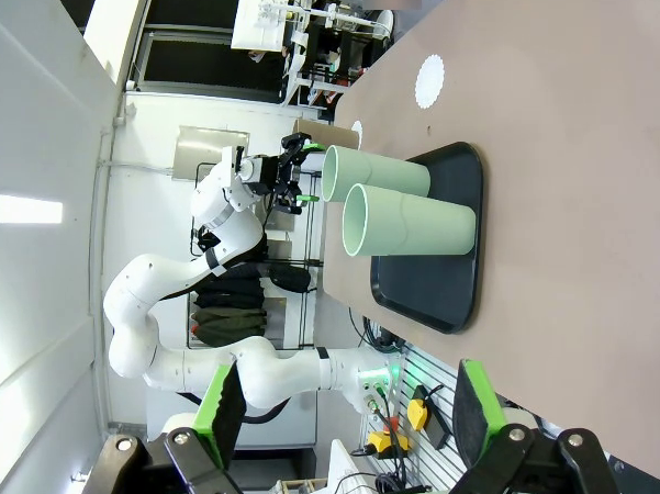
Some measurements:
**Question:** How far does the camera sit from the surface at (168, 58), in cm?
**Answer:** around 405.7 cm

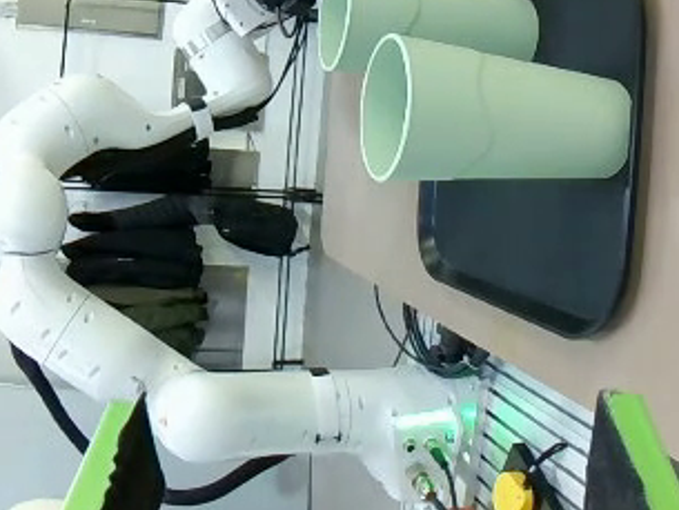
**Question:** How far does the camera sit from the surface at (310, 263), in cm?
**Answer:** around 445.3 cm

